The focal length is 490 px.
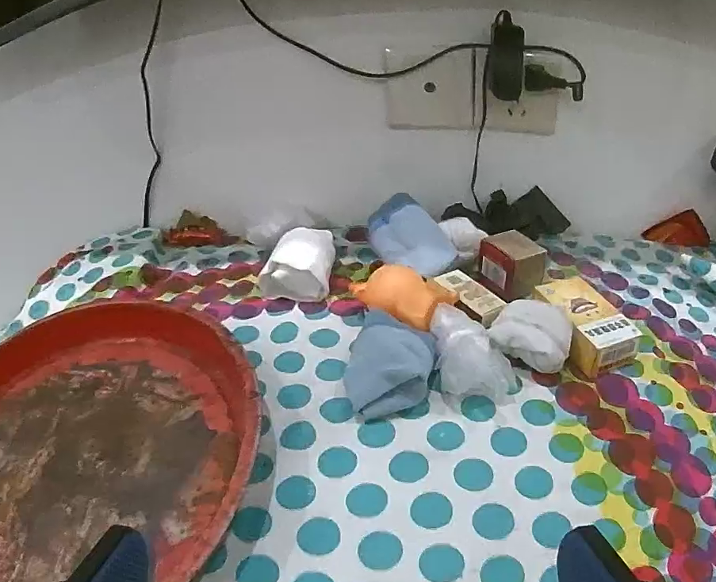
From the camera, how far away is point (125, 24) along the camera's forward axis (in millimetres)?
427

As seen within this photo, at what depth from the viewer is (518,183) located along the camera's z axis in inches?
20.05

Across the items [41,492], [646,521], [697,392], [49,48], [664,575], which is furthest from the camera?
[49,48]

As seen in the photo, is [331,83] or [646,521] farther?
[331,83]

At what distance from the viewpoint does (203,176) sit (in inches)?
20.94

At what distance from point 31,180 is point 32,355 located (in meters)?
0.282

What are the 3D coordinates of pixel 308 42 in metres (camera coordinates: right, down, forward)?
(-0.047, -0.251, 0.442)

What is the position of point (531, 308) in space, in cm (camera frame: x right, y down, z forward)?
(12.5, 0.9, 33.8)

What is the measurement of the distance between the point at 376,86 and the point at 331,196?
13.4 centimetres

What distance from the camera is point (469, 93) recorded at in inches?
17.88

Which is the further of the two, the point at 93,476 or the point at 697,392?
the point at 697,392

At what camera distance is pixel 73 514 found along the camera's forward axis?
262 millimetres

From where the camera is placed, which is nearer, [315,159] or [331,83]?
[331,83]

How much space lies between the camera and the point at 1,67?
0.439 meters

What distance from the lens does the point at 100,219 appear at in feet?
1.858

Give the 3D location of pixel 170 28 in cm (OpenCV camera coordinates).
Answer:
(-18.8, -28.4, 43.2)

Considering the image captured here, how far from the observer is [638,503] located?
24.6cm

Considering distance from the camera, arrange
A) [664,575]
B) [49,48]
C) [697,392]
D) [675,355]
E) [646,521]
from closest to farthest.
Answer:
[664,575]
[646,521]
[697,392]
[675,355]
[49,48]

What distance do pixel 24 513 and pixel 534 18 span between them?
60.3 cm

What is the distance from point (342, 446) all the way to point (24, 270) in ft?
1.968

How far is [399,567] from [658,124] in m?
0.506

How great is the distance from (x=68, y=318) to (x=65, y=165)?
0.243 metres

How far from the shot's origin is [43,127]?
491mm
